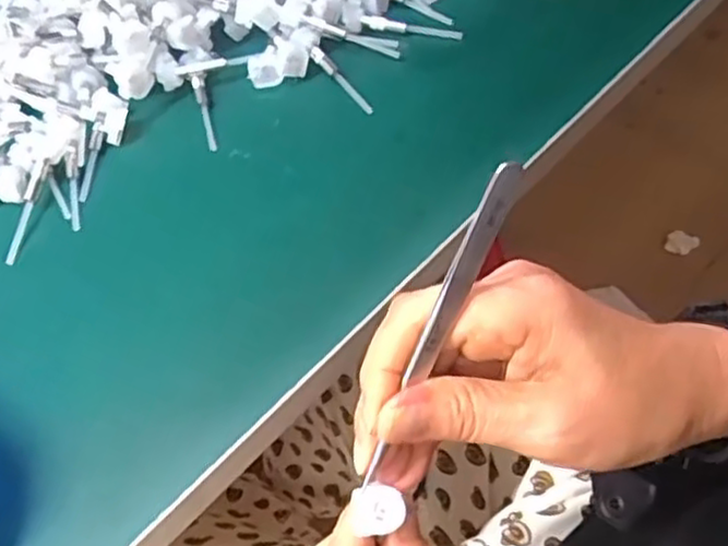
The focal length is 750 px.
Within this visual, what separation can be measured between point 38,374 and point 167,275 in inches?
2.81

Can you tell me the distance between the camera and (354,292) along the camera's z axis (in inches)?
12.98

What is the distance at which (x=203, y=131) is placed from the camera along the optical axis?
0.396 metres

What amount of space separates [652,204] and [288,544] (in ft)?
3.052

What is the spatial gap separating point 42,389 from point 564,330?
0.227 metres

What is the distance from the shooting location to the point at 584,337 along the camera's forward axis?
0.245 m

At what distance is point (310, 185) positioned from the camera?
37.0 cm

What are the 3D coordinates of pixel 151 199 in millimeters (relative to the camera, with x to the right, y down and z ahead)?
(-108, -38, 383)

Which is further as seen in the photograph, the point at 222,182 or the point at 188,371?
the point at 222,182

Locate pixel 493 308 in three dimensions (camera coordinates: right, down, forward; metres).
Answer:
(0.042, 0.011, 0.243)

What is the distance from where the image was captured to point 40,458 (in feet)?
1.014

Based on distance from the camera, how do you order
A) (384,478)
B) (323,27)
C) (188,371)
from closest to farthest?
(384,478) < (188,371) < (323,27)

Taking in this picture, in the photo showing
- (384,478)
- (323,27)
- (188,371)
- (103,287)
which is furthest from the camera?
(323,27)

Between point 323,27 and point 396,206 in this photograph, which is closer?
point 396,206

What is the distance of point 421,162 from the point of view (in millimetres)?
363

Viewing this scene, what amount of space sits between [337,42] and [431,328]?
0.226m

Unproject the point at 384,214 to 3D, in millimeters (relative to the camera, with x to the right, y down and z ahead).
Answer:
(10, -27, 351)

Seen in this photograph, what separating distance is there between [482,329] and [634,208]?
3.576 ft

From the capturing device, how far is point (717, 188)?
4.046ft

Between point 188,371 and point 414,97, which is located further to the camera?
point 414,97

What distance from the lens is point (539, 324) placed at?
0.797 ft

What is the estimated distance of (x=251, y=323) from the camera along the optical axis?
332mm

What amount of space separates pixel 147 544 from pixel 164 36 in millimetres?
263
